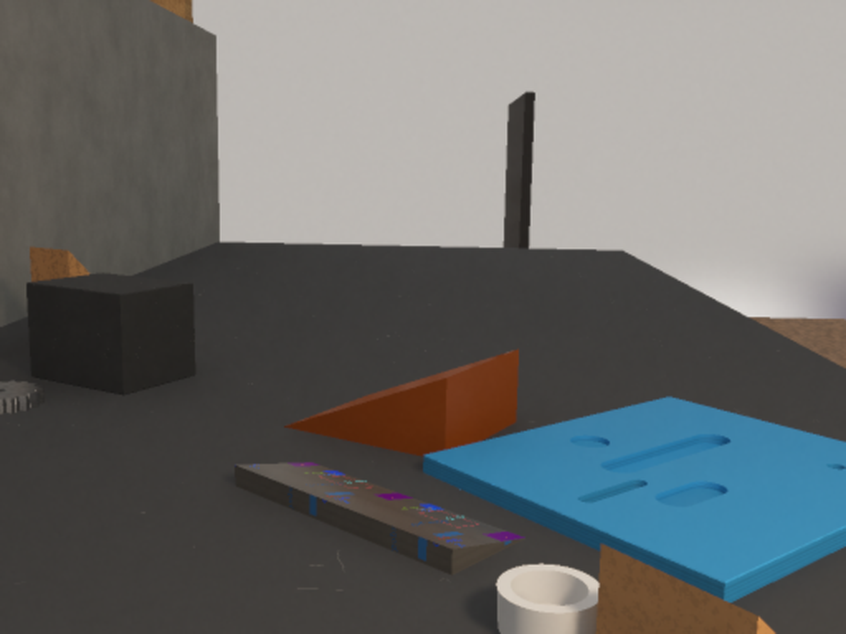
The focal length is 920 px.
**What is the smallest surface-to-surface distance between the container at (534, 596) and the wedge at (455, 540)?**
about 3.4 cm

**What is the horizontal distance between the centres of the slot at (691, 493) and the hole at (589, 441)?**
about 8.6 cm

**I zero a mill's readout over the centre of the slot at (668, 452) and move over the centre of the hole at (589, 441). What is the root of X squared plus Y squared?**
about 4.3 cm

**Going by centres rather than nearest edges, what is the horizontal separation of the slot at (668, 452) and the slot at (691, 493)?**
about 6.2 cm

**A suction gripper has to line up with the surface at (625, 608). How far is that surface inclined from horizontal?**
about 90 degrees

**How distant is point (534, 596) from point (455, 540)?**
about 5.0 cm

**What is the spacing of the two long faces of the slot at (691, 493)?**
about 1.9 cm

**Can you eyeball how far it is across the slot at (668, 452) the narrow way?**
about 2.0 cm

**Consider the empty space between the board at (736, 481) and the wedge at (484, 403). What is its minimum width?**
about 0.7 cm

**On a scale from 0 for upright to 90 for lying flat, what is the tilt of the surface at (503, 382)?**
about 0 degrees

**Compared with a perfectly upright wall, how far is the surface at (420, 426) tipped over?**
about 0 degrees

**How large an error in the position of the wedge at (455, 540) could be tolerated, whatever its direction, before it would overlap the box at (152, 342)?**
about 19.4 cm

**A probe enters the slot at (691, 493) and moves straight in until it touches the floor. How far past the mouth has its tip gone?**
about 0.4 cm

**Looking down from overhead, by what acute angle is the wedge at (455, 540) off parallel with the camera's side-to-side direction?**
about 42 degrees

